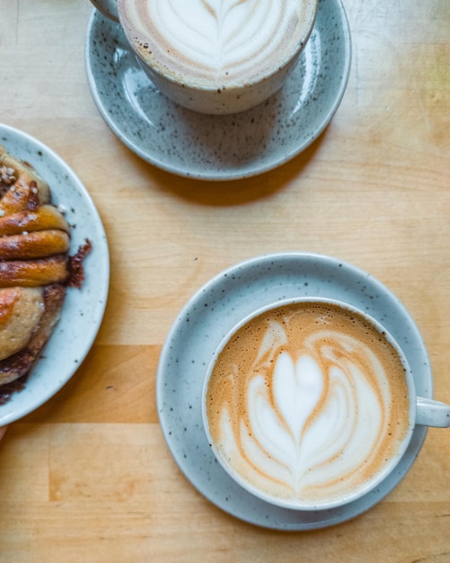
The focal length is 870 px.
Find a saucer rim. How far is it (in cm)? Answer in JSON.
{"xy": [275, 511], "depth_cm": 46.7}
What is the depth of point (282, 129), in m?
0.475
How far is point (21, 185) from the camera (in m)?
0.463
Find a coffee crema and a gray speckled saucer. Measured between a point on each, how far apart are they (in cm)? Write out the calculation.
Coffee crema: pixel (308, 404), depth ≈ 44.0 cm
Gray speckled saucer: pixel (210, 334), depth ≈ 47.0 cm
Gap in the image plane ≈ 6.0 cm
Depth gap = 47.0 - 44.0 = 3.0 cm
Total distance = sqrt(gap in the image plane^2 + depth gap^2) = sqrt(6.0^2 + 3.0^2) = 6.7 cm
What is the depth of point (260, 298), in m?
0.469
